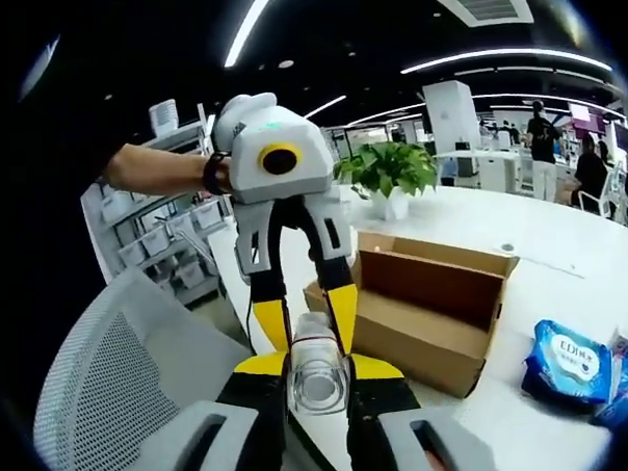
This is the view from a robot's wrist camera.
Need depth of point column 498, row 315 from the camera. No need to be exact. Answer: 0.2 m.
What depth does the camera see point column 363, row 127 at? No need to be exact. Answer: 5.5 m.
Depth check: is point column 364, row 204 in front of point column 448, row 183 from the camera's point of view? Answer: Yes.
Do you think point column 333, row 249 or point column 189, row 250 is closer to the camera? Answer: Point column 333, row 249.
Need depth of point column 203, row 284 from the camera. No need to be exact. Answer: 2.2 m.
